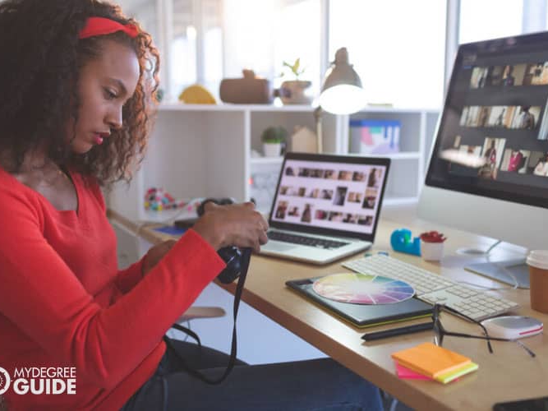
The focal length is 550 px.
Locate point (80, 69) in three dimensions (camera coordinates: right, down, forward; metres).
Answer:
(-0.31, -0.22, 0.87)

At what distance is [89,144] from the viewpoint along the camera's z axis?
94 centimetres

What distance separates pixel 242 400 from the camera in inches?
35.8

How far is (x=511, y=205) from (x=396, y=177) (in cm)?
128

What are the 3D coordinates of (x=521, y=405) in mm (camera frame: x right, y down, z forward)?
(275, 222, 602)

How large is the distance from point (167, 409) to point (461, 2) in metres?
1.91

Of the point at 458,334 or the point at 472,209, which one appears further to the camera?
the point at 472,209

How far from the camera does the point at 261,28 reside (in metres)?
4.62

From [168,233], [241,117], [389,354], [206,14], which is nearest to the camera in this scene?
[389,354]

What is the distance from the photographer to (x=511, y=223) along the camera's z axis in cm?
114

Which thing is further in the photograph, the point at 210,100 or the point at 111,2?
the point at 210,100

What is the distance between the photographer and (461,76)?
133 cm

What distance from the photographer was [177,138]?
2.16 meters

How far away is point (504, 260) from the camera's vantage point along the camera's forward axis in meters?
1.25

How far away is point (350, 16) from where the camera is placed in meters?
2.75

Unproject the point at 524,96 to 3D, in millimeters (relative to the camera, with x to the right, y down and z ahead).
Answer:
(534, -232, 1155)

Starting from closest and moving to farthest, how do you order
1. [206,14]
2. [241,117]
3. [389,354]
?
[389,354] → [241,117] → [206,14]

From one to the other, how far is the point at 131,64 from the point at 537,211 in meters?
0.82

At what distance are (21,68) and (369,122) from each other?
1.56 meters

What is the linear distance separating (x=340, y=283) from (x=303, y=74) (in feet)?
4.44

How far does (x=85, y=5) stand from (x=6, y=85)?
0.19m

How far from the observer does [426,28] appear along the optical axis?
2452 millimetres

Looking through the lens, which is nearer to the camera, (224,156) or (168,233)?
(168,233)
